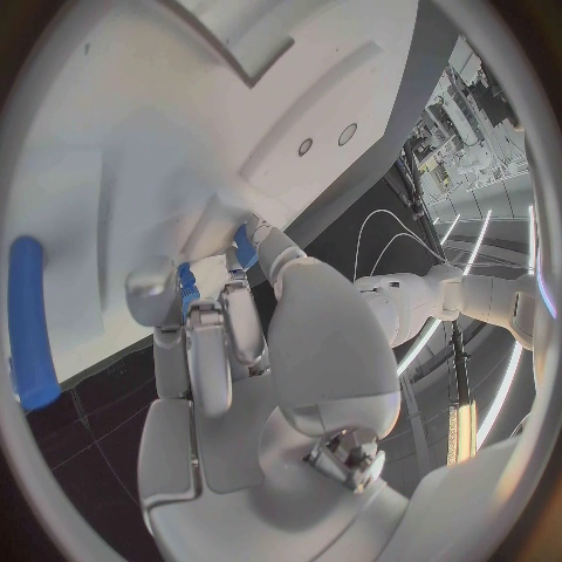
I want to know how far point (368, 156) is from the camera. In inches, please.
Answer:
Around 7.9 inches.
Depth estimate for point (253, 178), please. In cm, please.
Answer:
9.4 centimeters, roughly.
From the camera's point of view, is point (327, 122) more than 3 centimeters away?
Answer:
Yes.
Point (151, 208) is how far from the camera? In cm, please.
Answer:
I'd say 6.2 centimeters.
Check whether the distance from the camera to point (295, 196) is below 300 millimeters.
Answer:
Yes.
